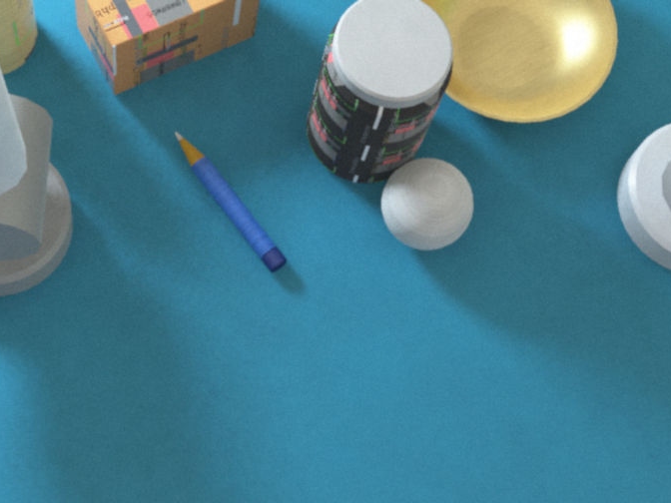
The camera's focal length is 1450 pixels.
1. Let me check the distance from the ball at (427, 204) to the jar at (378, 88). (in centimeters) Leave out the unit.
10.6
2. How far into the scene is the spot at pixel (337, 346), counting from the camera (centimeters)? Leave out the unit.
104.1
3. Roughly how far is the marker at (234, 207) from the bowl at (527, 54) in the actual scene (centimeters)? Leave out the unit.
26.9
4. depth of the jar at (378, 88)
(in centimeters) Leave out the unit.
95.0
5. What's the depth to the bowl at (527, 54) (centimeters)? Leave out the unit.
113.4
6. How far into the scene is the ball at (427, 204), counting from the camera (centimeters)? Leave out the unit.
101.6
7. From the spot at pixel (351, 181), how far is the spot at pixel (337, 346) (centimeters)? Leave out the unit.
12.7
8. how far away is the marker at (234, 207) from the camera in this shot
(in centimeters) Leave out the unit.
105.0
